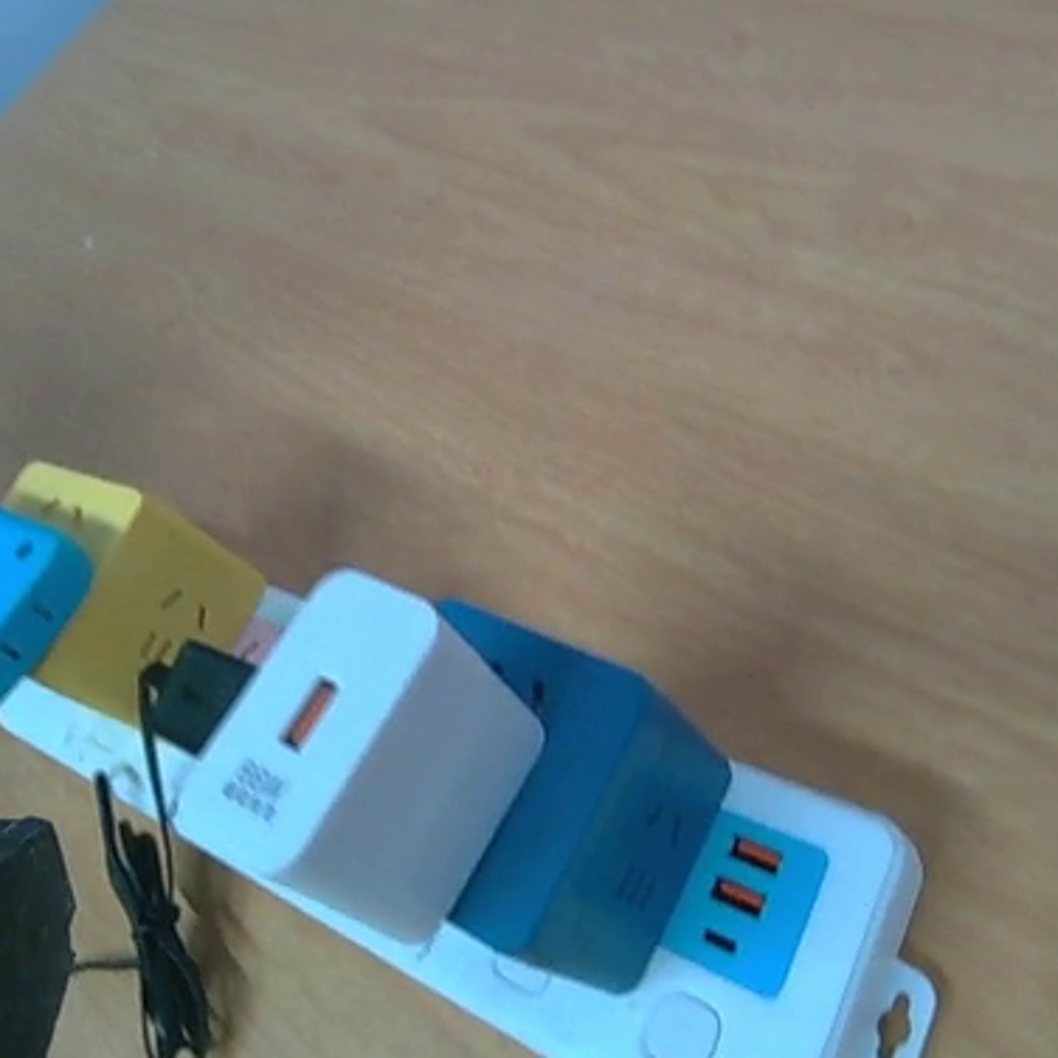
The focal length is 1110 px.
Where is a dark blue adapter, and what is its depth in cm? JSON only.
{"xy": [586, 806], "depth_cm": 20.8}
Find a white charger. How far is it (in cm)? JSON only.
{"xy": [375, 749], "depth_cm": 17.7}
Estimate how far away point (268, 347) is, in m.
0.468
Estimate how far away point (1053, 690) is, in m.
0.271
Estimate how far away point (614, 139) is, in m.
0.445
